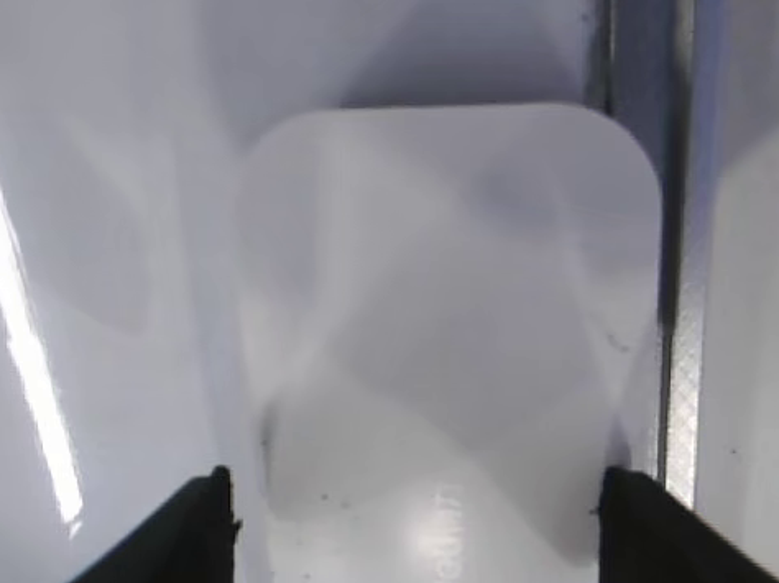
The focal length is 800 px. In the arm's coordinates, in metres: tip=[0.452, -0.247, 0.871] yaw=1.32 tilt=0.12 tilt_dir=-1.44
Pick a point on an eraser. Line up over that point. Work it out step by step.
Eraser: pixel (451, 406)
Spot straight below the gripper: (418, 490)
Error right in the image ≈ 0.005 m
Error up in the image ≈ 0.015 m
Image right, in the arm's axes = (cos(yaw), sin(yaw)) = (cos(1.32), sin(1.32)) = (0.248, 0.969)
Image up, in the arm's axes = (-sin(yaw), cos(yaw)) = (-0.969, 0.248)
Move = error right × image right + error up × image up = 0.005 × (0.248, 0.969) + 0.015 × (-0.969, 0.248) = (-0.013, 0.009) m
Target = tip + move = (0.452, -0.247) + (-0.013, 0.009) = (0.439, -0.238) m
Distance to move = √((-0.013)² + 0.009²) = 0.016 m
Lined up before the move (within 0.02 m)? 0.016 < 0.02, so yes
